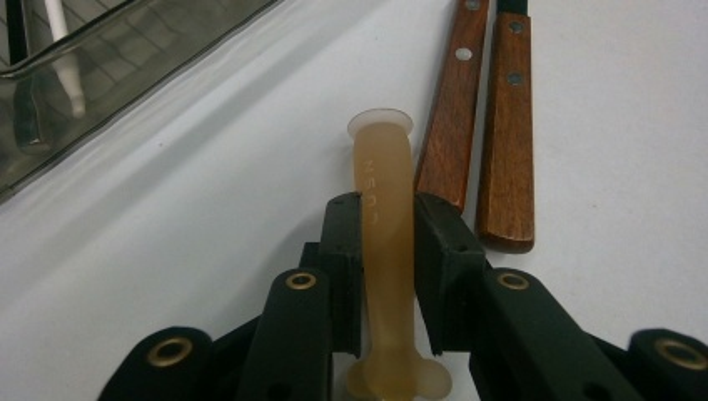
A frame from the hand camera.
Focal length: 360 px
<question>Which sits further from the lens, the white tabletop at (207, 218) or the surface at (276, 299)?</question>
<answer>The white tabletop at (207, 218), I'd say.</answer>
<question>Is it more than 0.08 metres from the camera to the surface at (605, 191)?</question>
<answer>yes</answer>
